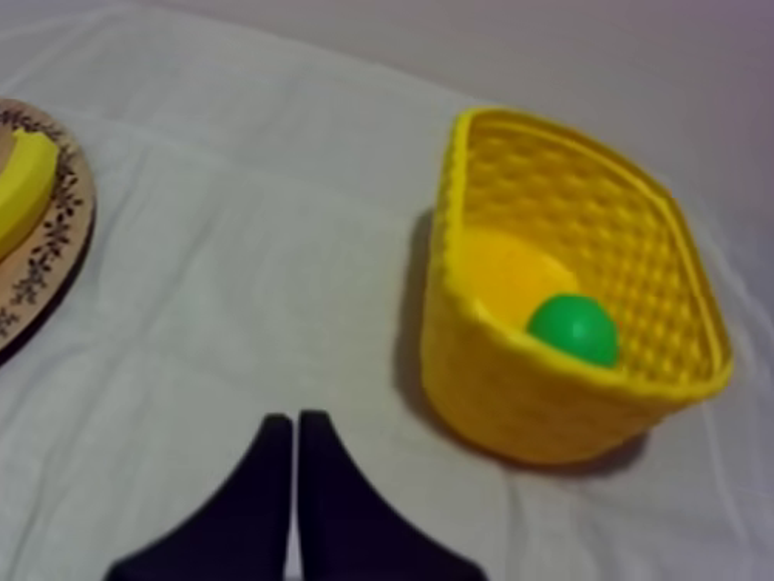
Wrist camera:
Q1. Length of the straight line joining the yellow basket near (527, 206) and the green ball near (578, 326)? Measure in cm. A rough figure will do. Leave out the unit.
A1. 14

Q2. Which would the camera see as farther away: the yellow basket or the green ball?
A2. yellow basket

